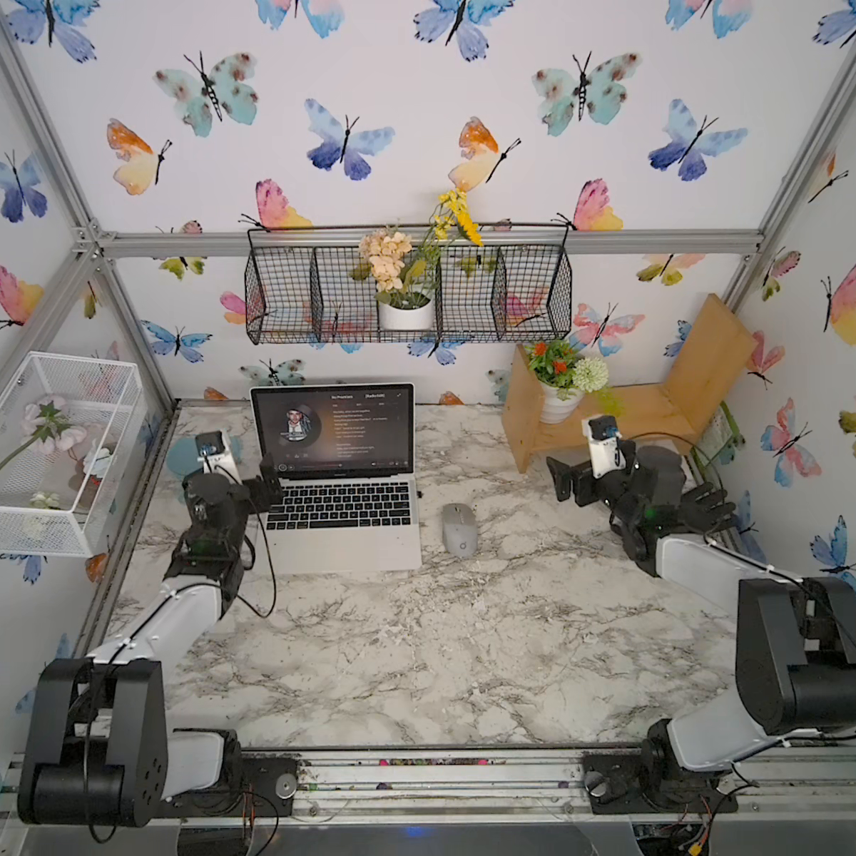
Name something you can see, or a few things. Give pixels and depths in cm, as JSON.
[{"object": "green artificial plant with flowers", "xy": [555, 364], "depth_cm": 97.4}, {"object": "white ribbed flower pot", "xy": [555, 406], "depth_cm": 105.0}, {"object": "white pot with beige flowers", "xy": [404, 294], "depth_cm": 90.7}, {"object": "pink artificial flower with stem", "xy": [46, 422], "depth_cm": 72.9}]
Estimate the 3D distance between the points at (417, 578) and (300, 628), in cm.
21.9
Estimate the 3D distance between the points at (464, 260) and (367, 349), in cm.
29.2
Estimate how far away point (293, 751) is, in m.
0.786
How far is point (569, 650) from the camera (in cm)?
88.2
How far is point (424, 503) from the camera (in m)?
1.065
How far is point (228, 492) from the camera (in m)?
0.672
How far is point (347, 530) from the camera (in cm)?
101.1
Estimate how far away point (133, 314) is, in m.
1.072
